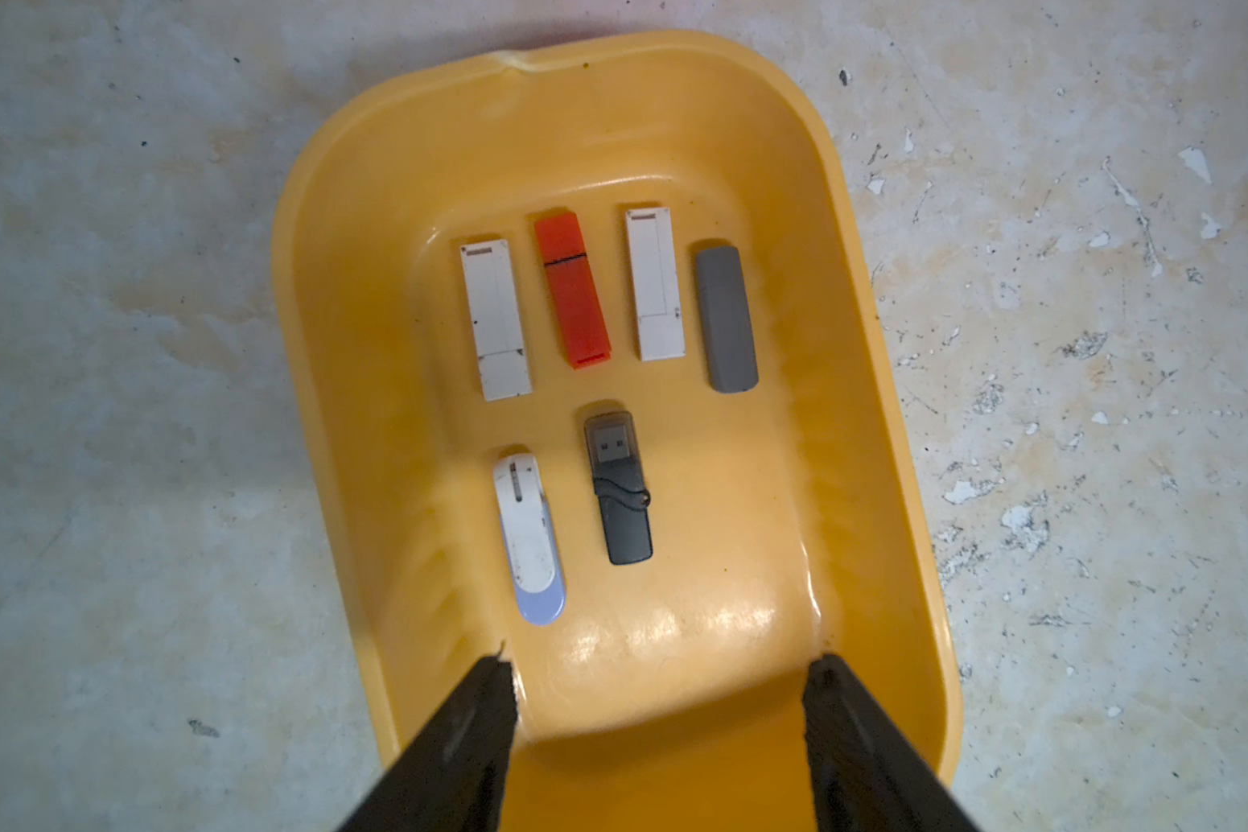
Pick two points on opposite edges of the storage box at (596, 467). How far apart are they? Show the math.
True size ≈ 16.4 cm
Opposite edges: (327, 529), (897, 398)
Size in the image = √((897 - 327)² + (529 - 398)²) = 585 px
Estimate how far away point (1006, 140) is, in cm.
24.2
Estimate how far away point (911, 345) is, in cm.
23.3
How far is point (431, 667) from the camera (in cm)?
17.0
